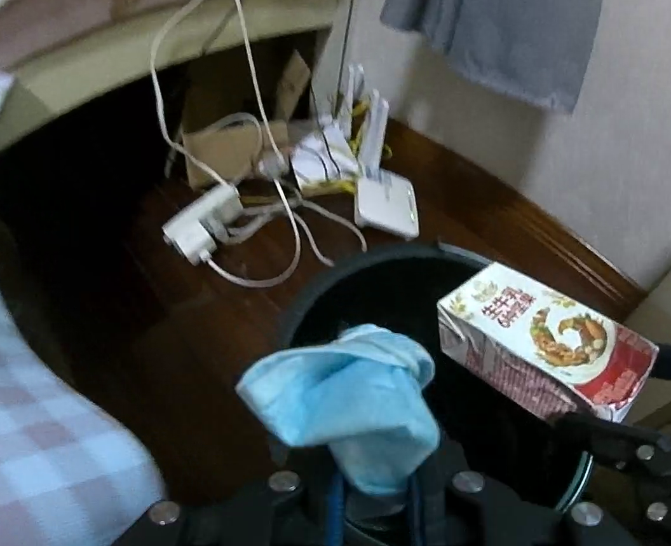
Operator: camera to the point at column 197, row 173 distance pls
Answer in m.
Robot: 0.670 m
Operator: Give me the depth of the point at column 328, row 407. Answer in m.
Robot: 0.085 m
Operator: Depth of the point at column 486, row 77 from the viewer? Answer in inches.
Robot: 16.1 in
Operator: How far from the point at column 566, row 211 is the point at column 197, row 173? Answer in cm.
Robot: 67.3 cm
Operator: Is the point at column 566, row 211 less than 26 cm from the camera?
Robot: no
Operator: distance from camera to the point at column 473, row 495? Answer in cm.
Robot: 6.7 cm
